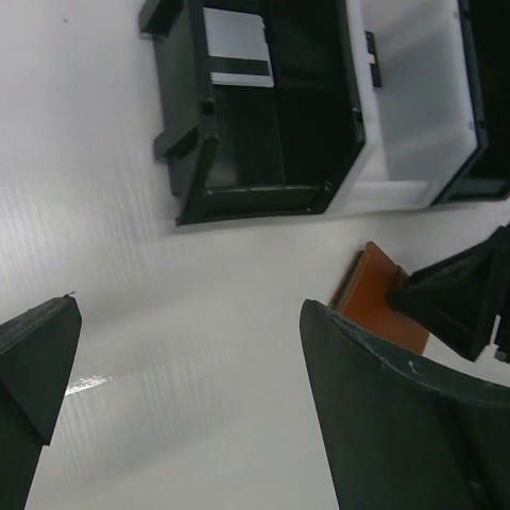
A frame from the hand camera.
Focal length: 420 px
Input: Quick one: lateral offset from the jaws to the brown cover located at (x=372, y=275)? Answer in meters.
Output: 0.148 m right.
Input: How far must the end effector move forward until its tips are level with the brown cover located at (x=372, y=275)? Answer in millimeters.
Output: 128 mm.
